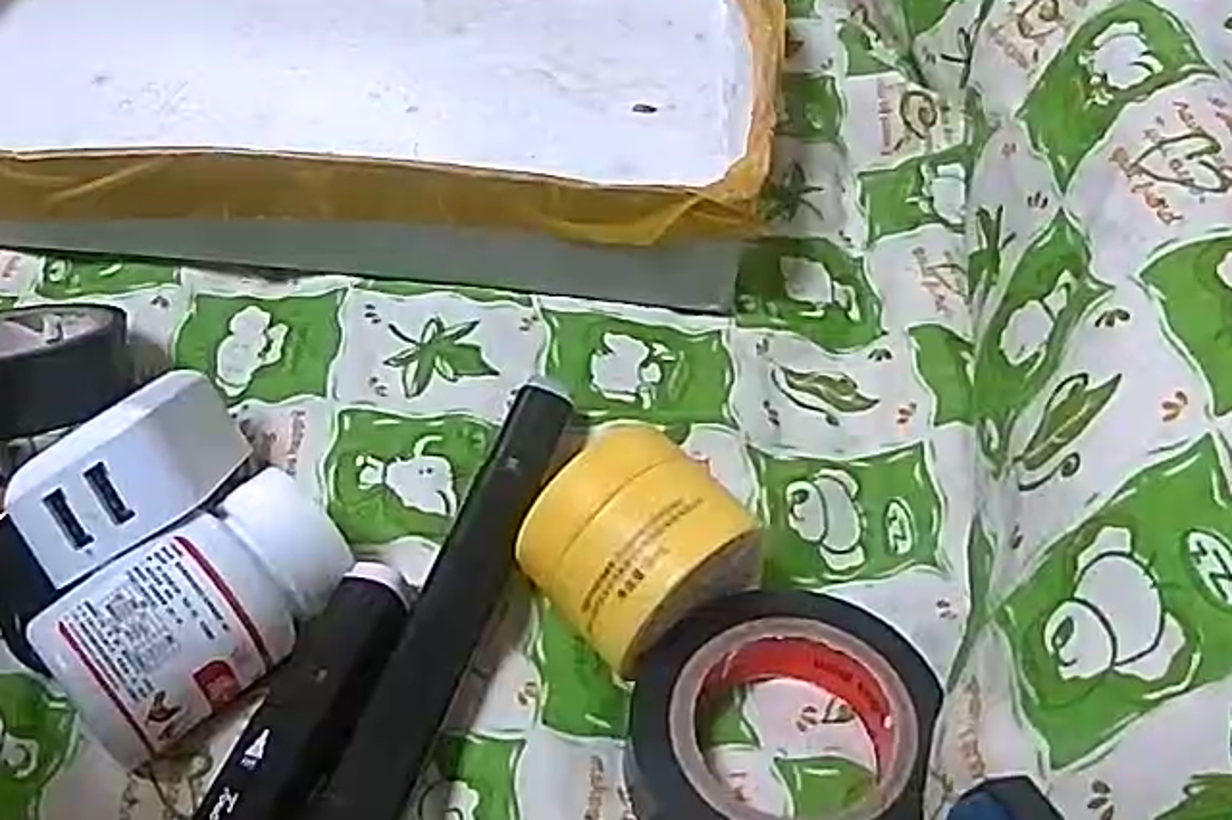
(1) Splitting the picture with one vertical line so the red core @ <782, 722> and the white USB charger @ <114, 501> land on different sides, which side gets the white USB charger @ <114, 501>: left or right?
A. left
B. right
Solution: A
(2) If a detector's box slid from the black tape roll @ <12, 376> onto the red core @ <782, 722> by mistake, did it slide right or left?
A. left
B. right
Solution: B
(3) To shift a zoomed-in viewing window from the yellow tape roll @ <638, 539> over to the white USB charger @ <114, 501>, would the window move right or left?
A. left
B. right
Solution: A
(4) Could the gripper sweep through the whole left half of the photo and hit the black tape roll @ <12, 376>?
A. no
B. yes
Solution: B
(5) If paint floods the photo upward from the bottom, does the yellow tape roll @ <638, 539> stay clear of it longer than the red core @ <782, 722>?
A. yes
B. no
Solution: A
